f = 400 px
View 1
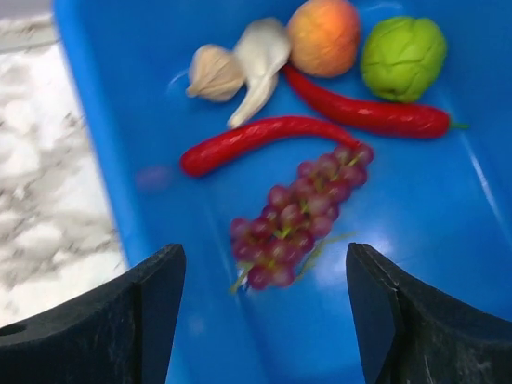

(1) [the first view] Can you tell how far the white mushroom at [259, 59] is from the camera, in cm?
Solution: 35.4 cm
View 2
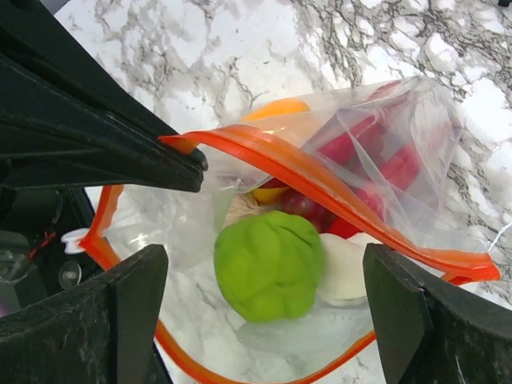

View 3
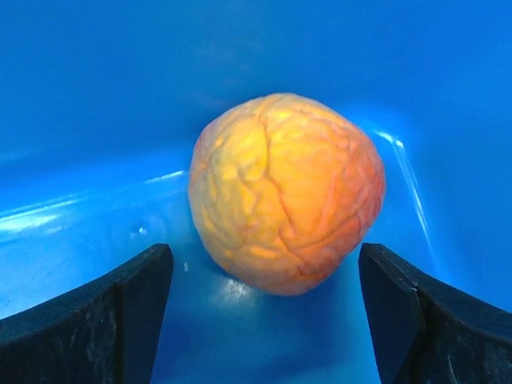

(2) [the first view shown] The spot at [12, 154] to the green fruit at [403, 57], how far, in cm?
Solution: 35.9 cm
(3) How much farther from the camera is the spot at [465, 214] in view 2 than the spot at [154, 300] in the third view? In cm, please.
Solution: 17.4 cm
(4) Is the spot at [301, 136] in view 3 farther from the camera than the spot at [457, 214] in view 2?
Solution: no
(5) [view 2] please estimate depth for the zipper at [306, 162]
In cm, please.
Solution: 14.5 cm
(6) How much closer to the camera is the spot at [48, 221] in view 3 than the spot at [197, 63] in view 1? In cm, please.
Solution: 19.5 cm
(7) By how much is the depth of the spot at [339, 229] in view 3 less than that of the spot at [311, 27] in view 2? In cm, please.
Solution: 28.3 cm
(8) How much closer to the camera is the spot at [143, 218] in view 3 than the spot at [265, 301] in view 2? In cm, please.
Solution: 7.5 cm
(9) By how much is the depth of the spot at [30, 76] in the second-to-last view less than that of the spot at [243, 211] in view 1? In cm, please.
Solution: 23.2 cm
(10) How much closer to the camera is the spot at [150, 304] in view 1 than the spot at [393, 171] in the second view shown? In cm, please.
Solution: 18.6 cm
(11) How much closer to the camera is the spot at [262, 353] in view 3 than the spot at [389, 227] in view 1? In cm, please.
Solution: 18.6 cm
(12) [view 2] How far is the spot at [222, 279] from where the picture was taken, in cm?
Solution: 24.2 cm
